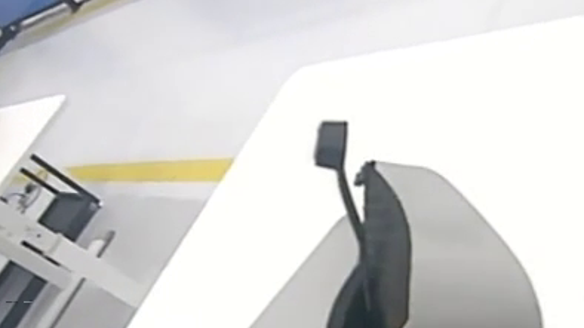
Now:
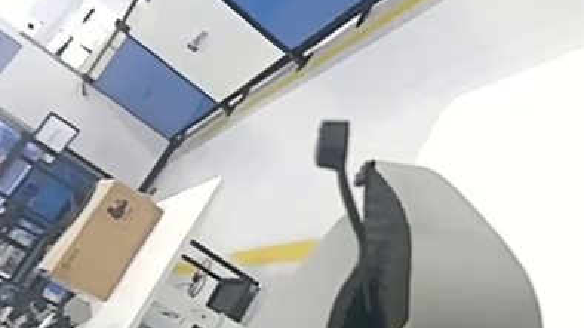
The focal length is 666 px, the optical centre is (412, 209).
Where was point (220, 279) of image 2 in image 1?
[56, 193]
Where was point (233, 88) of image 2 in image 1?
out of view
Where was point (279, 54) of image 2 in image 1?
out of view
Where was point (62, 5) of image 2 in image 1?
out of view
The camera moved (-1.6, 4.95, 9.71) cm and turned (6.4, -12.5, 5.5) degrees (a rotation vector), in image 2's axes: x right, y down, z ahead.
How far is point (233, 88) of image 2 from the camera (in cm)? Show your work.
Same point in image 1: out of view, so can't triangulate
Depth ≈ 460.9 cm
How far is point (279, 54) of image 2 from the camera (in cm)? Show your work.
Same point in image 1: out of view, so can't triangulate
Depth ≈ 408.9 cm
